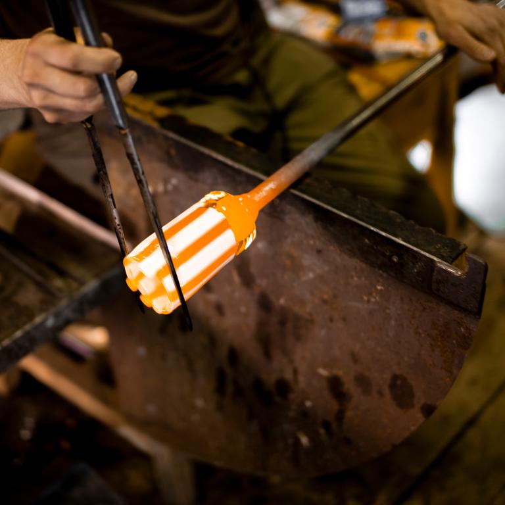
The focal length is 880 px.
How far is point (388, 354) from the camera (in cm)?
88.3
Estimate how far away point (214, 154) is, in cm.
91.7
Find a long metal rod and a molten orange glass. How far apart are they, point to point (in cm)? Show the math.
Long metal rod: pixel (344, 132), depth ≈ 92.9 cm
Molten orange glass: pixel (200, 242), depth ≈ 73.2 cm
Offset across the image ≈ 18.4 cm
Depth offset = 92.9 - 73.2 = 19.7 cm
Distance = √(offset across the image² + depth offset²) = √(18.4² + 19.7²) = 27.0 cm
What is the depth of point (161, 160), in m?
0.985
